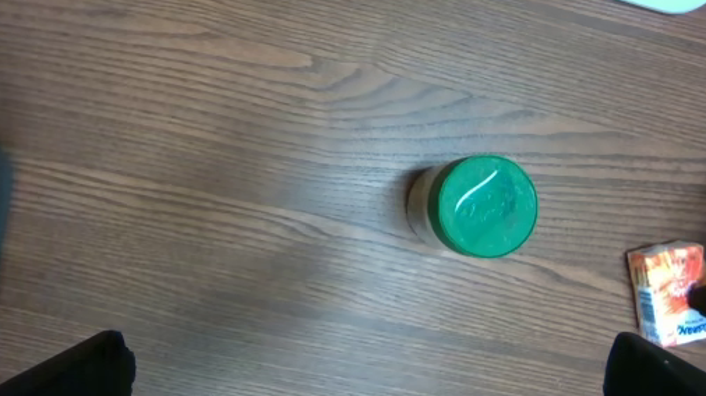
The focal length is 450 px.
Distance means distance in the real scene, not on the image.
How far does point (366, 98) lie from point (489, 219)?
143mm

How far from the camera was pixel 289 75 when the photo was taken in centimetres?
35.4

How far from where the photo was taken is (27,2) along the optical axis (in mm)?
334

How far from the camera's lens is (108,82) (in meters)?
0.340

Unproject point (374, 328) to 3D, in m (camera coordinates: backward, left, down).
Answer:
(-0.358, -0.017, 0.103)

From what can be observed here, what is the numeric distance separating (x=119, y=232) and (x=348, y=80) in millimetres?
210

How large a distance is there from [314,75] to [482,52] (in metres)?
0.139

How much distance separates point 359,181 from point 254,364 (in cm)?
16.2

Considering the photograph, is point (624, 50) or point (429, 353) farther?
point (624, 50)

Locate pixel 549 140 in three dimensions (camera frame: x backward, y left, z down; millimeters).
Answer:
(-377, -163, -48)

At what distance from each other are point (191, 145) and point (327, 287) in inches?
5.94

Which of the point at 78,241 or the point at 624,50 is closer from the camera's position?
the point at 78,241

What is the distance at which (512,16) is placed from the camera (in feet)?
1.232

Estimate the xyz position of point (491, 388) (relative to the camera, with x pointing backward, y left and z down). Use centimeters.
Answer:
(-36.7, -11.3, 15.5)

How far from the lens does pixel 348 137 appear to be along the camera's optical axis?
0.358 m

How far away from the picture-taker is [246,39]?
13.84 inches

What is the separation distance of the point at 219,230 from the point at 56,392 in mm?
277

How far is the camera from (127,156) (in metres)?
0.340

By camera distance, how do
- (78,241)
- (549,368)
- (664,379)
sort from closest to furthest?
(664,379), (78,241), (549,368)

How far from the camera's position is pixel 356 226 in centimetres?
35.8

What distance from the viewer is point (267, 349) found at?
0.348m

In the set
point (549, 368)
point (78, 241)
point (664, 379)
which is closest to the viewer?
point (664, 379)

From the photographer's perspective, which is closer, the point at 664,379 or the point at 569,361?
the point at 664,379
